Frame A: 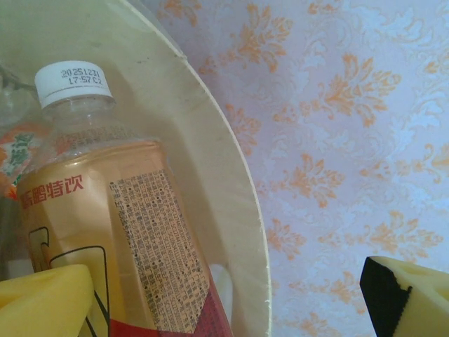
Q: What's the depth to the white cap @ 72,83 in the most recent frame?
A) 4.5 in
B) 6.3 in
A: A
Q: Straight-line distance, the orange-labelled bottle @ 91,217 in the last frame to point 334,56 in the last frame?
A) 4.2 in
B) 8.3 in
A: B
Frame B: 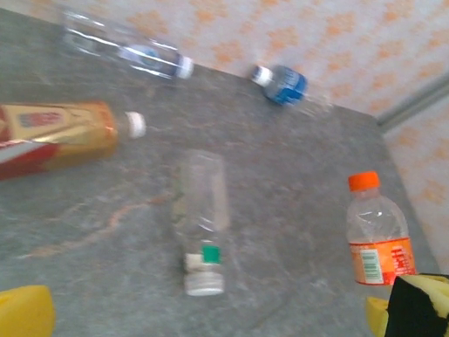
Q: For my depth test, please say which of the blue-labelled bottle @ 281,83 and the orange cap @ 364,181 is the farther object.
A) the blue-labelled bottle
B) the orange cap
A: A
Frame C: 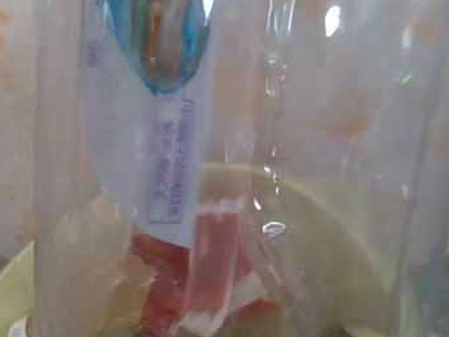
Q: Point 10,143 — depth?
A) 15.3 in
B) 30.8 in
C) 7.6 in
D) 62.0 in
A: A
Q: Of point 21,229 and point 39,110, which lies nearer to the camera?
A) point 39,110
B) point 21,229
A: A
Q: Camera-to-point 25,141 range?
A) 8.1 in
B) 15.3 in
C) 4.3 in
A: B
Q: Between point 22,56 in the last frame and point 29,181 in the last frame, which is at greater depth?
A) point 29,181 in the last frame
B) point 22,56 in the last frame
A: A
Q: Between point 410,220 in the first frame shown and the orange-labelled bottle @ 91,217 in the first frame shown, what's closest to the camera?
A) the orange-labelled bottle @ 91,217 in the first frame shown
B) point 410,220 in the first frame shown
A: A
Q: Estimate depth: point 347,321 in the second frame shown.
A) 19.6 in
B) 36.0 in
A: A
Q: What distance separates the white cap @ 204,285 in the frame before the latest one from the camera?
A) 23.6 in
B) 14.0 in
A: B
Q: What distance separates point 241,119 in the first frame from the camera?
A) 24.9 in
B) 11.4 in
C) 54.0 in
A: B
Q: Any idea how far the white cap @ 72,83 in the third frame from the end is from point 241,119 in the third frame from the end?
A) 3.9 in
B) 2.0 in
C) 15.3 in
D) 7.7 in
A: D
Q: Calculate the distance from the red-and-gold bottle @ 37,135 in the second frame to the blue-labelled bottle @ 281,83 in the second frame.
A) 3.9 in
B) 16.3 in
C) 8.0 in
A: B
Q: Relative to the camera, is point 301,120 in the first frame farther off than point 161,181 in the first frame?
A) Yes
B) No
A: A
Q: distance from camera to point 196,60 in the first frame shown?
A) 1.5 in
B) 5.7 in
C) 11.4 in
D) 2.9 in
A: C
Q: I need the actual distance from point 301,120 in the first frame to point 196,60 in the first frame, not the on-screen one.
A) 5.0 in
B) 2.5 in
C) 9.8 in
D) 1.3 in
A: A
